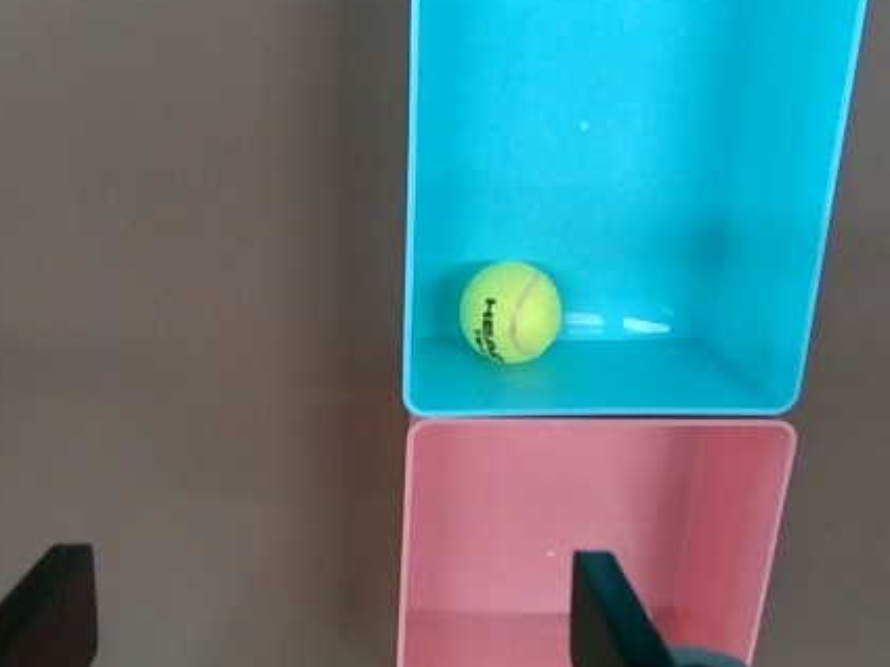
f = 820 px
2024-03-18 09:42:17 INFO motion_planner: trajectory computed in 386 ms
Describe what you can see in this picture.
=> A yellow-green tennis ball sits in a blue bin next to an empty-looking pink bin on a brown surface, with dark gripper fingers at the bottom edge.
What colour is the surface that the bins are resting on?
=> Greyish brown
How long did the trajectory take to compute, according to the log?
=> The trajectory was computed in 386 ms.
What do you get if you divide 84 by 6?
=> 84 divided by 6 is 14.
Operator here: in the gripper camera, should I jog up or down to aim at the blue bin @ x=811, y=145?
=> up
What's the camera's distance to the ball @ x=509, y=313? Use meters.
=> 0.528 meters
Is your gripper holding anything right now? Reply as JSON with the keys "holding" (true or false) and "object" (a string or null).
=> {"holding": false, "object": null}
